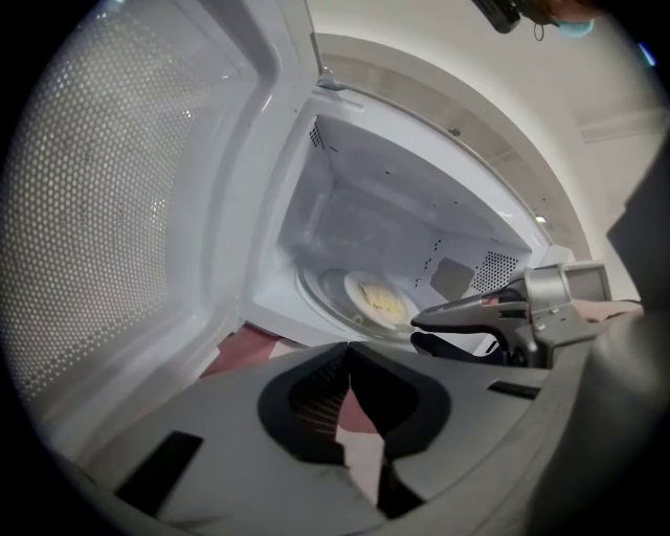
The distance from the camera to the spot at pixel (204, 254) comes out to 0.074 m.
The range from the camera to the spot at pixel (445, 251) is 0.311 m.
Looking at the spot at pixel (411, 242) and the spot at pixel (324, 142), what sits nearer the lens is the spot at pixel (324, 142).
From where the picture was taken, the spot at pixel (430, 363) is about 0.064 m away.
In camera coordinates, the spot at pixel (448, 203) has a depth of 0.216 m.
